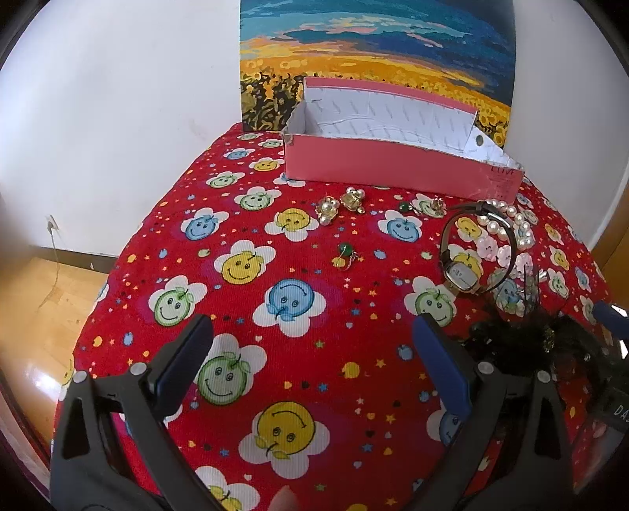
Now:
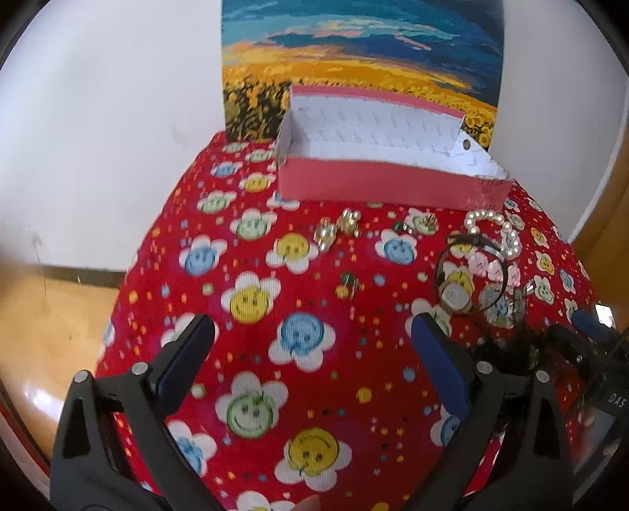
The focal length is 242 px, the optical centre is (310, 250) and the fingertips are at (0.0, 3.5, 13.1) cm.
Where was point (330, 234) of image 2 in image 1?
[332, 209]
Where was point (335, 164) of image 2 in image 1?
[341, 142]
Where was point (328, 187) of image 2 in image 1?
[334, 167]
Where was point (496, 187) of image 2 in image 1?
[507, 176]
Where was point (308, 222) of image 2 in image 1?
[311, 199]
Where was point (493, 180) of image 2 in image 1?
[504, 168]
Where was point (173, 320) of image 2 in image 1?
[165, 281]
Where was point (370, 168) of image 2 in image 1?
[377, 147]
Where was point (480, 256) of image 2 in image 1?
[489, 239]
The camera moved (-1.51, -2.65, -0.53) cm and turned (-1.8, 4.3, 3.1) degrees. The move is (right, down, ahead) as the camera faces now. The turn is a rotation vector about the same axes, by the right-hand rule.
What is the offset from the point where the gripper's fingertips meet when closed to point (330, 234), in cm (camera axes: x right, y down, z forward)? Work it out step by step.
Match in image 1: (332, 209)
Lens distortion: small
Without the rotation = (332, 209) rotated by (1.8, -4.3, -3.1) degrees = (311, 201)
Shift in y = 201 - 234 = -33 px
Pixels from centre = 201 - 250 = -49 px
Depth = (focal length * move down - pixels from centre * move ahead) / shift = (242 * (-2.65) - (-49) * (-0.53)) / (-33) = (-641.3 - 25.97) / (-33) = -667.27 / (-33) = 20.2 cm
Right of the camera = (x - centre x) * depth / focal length = (330 - 310) * 20.2 / 242 = 1.7 cm
Down from the camera = (y - centre y) * depth / focal length = (234 - 250) * 20.2 / 242 = -1.3 cm
From the fingertips = (right, down, depth) - fingertips = (1.7, -1.3, 20.2) - (0.0, 3.5, 13.1) = (1.7, -4.8, 7.1) cm
If I closed now, would that point be between the fingertips? no
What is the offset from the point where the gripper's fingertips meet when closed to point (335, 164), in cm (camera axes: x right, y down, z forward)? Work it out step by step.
Match in image 1: (341, 142)
Lens distortion: too large to triangulate
Estimated depth ~ 19.7 cm
Right of the camera ~ 2.1 cm
Down from the camera ~ -7.4 cm
From the fingertips = (right, down, depth) - fingertips = (2.1, -7.4, 19.7) - (0.0, 3.5, 13.1) = (2.1, -10.9, 6.6) cm
If I closed now, would that point be between the fingertips? no
